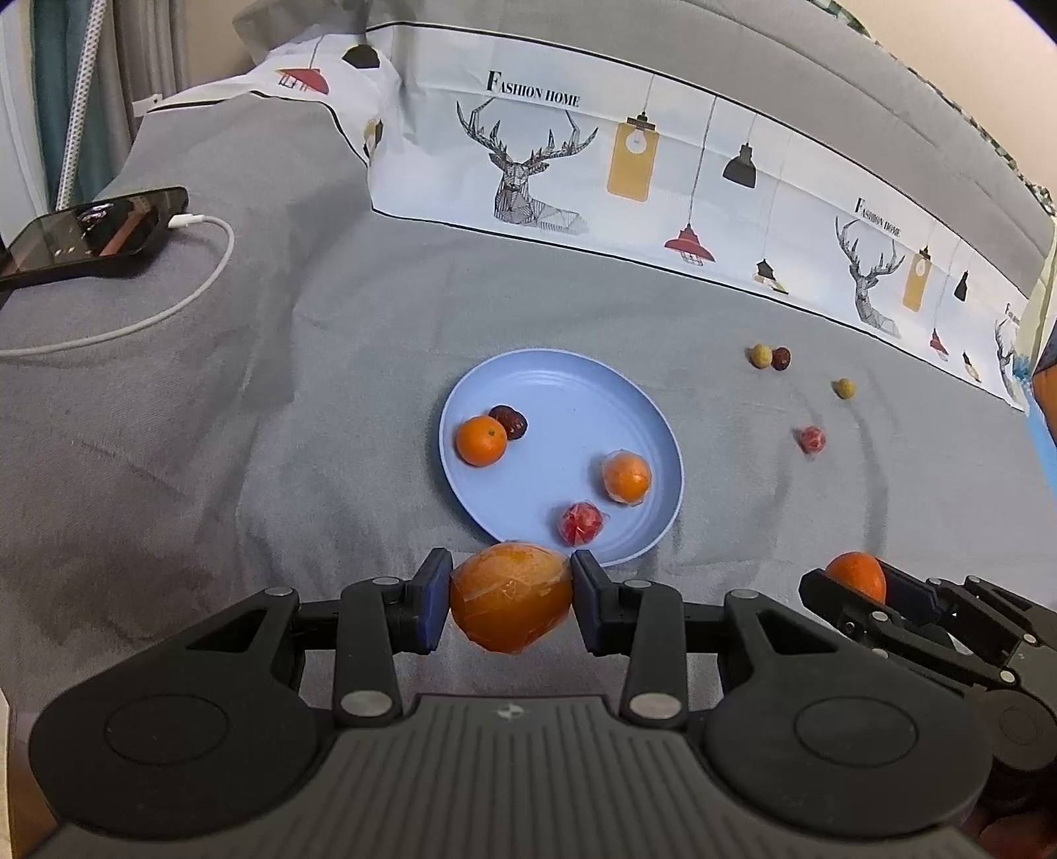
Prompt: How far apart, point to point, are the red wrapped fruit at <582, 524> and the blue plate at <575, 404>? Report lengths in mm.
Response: About 124 millimetres, straight-line.

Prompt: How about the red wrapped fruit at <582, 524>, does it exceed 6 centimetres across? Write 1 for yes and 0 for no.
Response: 0

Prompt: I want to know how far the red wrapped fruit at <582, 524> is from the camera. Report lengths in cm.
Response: Approximately 34.4 centimetres.

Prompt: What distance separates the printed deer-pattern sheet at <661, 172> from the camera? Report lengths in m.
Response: About 0.599 metres.

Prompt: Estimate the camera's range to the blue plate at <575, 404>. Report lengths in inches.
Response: I'd estimate 16.8 inches.

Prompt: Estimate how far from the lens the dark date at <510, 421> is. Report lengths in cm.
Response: The depth is 38.5 centimetres.

